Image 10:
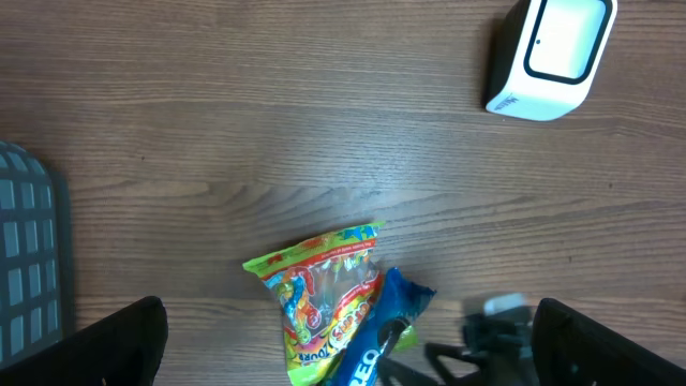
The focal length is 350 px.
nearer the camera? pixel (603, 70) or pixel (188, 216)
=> pixel (188, 216)
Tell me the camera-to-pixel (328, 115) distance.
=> approx. 0.391 metres
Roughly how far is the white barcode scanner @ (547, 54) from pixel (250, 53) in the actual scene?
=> approx. 0.309 metres
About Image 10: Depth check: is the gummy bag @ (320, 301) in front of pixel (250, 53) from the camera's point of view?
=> yes
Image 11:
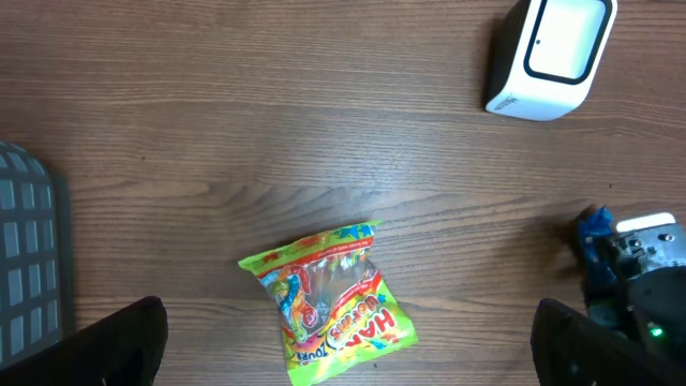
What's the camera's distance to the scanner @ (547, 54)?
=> approx. 0.344 metres
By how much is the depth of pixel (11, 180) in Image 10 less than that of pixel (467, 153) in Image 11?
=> 0.134 metres
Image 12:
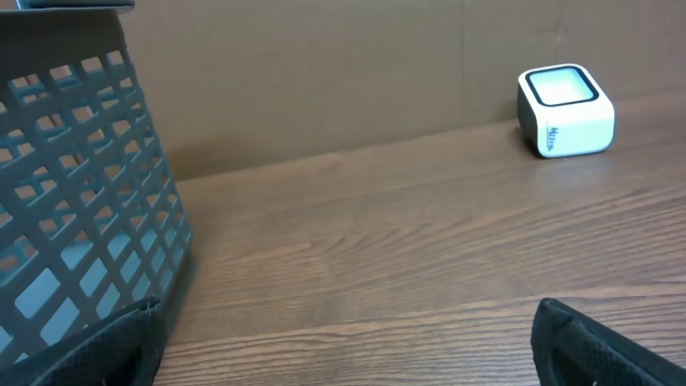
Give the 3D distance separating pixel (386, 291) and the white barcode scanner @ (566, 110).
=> approx. 0.331 metres
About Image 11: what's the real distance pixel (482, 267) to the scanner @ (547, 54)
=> approx. 0.237 metres
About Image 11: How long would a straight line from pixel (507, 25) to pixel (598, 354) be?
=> approx. 0.413 metres
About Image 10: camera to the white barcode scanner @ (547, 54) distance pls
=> approx. 0.344 metres
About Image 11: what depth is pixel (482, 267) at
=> approx. 0.405 metres
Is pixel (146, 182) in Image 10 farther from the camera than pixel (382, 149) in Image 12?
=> no
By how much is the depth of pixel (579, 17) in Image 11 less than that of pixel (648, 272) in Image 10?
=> 0.090 metres
